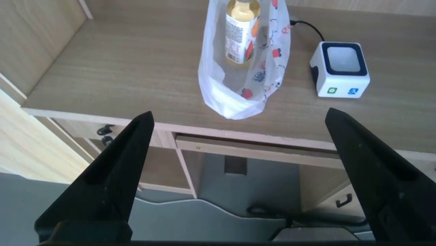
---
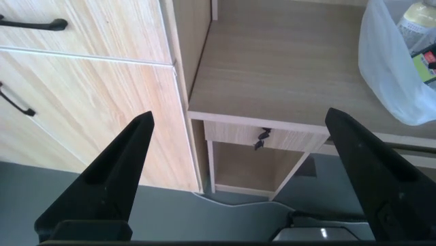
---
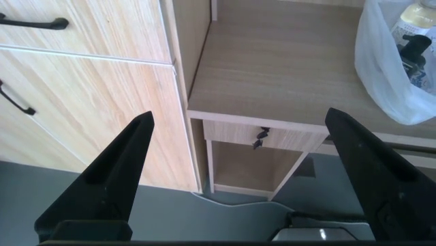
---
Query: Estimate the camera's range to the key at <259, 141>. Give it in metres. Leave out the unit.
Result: 0.527
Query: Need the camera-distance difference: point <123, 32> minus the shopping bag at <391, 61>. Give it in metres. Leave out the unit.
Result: -0.089
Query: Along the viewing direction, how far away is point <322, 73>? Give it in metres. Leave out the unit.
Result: 0.548
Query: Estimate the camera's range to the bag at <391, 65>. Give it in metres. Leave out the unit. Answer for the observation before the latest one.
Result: 0.436
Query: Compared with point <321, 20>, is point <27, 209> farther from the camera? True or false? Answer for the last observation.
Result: true
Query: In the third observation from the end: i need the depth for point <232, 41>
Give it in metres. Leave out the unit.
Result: 0.497
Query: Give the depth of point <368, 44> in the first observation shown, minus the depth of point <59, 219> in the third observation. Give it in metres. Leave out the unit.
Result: 0.540
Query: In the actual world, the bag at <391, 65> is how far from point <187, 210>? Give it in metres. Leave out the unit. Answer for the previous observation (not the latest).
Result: 0.943
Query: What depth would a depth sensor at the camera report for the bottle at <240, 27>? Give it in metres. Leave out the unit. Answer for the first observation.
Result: 0.459
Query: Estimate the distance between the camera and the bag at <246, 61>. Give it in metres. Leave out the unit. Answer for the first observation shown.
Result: 0.542
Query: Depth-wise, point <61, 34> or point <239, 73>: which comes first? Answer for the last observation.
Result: point <61, 34>
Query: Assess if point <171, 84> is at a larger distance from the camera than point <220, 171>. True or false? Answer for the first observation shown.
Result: false
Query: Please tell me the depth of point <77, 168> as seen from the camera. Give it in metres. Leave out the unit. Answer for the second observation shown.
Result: 0.982
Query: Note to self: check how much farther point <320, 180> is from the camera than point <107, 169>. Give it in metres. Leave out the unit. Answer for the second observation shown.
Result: 1.051
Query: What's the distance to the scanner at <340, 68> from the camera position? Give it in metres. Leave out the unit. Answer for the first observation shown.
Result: 0.473
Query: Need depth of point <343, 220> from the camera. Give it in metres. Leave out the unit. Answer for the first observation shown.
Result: 1.010
